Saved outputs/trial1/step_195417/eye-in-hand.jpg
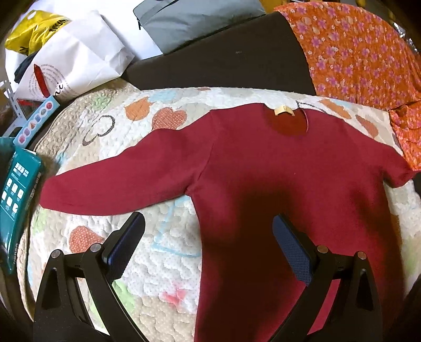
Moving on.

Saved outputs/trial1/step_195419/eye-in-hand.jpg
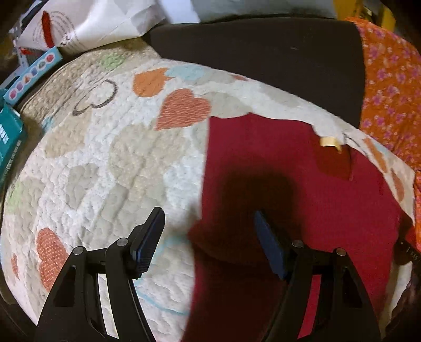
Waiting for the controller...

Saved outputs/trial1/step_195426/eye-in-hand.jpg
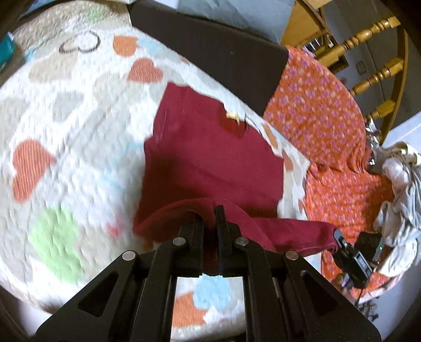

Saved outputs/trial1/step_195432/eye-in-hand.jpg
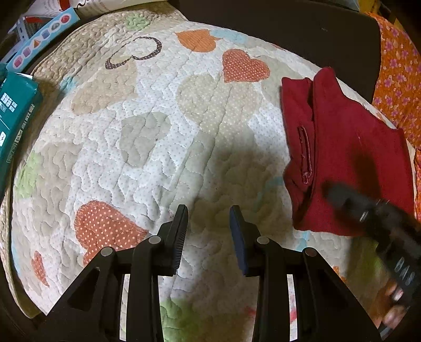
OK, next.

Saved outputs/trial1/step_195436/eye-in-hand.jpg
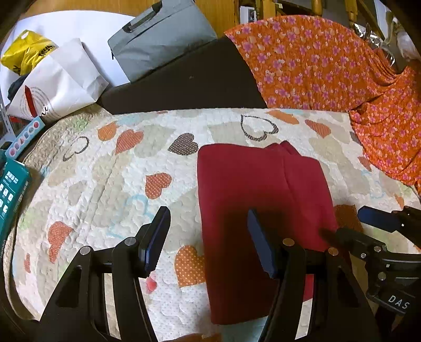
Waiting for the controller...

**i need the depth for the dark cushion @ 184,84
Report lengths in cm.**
Its depth is about 48.3 cm.

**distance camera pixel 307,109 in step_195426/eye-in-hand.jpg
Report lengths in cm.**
50.2 cm, roughly.

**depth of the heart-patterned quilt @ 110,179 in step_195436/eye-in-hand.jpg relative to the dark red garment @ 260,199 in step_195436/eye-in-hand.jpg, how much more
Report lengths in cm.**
About 11.6 cm.

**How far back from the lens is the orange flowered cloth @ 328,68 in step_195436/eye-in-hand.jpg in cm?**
Estimated at 36.9 cm.

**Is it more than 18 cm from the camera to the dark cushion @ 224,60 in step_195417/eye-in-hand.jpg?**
yes

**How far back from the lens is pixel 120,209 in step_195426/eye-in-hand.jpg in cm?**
Depth: 20.2 cm.

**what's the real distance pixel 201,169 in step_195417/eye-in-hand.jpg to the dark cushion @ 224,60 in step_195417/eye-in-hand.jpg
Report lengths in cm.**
Around 35.5 cm, point to point.

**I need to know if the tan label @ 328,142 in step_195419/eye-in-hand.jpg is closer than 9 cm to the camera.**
no

